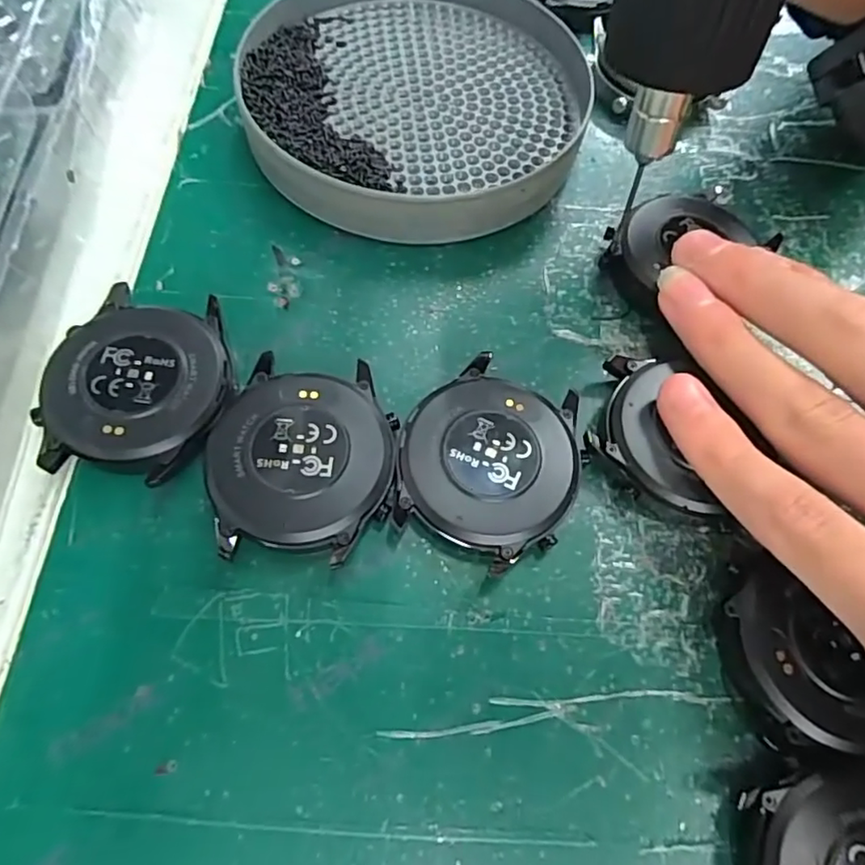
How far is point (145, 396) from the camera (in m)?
0.142
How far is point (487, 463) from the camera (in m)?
0.139
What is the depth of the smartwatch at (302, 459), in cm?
14.3
